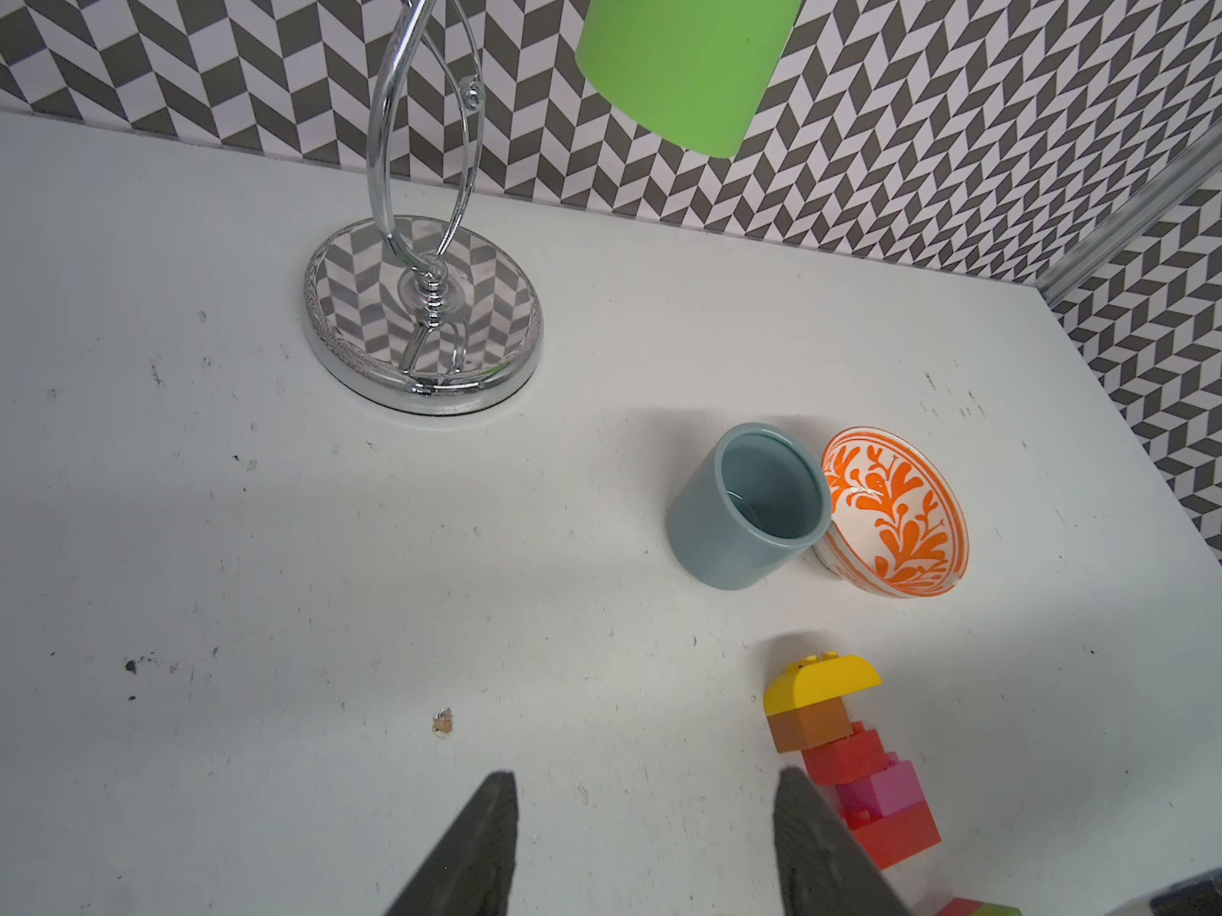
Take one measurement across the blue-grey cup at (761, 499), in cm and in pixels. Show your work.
True size ≈ 9.8 cm
Edge pixels: (697, 577), (804, 447)
Size in the image = √((804 - 697)² + (577 - 447)²) = 168 px
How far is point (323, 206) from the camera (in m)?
0.365
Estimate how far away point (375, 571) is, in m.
0.270
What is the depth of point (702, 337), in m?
0.437
